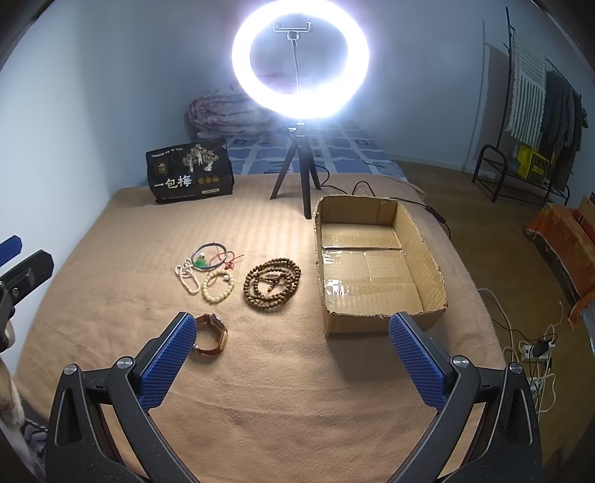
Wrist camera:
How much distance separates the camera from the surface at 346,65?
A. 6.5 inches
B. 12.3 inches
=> B.
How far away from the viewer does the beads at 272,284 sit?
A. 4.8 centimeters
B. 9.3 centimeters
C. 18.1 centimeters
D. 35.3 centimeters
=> D.
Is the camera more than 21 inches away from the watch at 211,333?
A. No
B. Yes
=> A.
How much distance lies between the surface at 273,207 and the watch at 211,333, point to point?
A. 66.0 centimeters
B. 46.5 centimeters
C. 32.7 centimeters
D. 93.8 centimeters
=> C.
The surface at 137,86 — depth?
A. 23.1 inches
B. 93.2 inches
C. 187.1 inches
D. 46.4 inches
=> A.
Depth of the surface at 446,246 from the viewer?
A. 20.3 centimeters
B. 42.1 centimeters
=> B.
